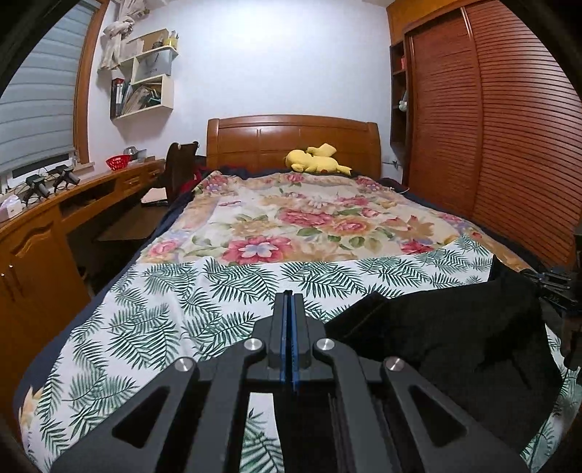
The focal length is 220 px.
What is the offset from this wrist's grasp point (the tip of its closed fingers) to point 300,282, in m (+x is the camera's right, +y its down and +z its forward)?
(0.029, 0.062, 0.393)

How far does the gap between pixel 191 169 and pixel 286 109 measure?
3.116 ft

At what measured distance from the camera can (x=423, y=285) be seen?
0.49m

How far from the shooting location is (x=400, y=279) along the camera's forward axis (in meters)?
0.52

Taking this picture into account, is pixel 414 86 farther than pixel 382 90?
No

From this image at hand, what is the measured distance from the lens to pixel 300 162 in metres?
1.52

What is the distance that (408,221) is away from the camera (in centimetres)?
86.9

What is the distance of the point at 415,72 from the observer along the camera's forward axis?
3.697ft

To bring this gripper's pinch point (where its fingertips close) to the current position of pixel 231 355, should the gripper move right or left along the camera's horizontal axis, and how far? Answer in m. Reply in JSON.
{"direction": "left", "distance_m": 0.020}

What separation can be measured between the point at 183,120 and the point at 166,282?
5.563 feet

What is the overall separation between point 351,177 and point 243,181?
791 millimetres

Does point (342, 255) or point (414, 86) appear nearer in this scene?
point (342, 255)

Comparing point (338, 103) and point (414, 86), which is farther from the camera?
point (338, 103)

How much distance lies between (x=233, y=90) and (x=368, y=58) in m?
1.28

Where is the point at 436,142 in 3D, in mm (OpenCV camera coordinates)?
(984, -663, 1138)

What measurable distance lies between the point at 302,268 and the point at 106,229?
123.5cm

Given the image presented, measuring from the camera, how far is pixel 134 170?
123.1 centimetres

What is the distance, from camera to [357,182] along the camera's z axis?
1.55 m

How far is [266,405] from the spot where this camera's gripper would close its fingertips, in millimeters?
219

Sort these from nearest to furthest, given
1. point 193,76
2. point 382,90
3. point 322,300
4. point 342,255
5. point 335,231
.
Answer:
point 322,300 → point 342,255 → point 335,231 → point 193,76 → point 382,90

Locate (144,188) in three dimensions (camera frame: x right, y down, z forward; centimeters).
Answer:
(-107.8, -39.9, 138.6)

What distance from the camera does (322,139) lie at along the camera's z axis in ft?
5.50

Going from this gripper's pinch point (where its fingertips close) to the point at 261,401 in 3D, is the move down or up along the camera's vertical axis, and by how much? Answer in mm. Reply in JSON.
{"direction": "down", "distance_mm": 184}

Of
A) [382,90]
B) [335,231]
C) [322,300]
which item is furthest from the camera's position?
[382,90]

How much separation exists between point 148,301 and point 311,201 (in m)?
0.94

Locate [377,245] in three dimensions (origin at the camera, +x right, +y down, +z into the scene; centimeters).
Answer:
(29.5, 1.2, 70.2)

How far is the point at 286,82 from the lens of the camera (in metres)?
1.53
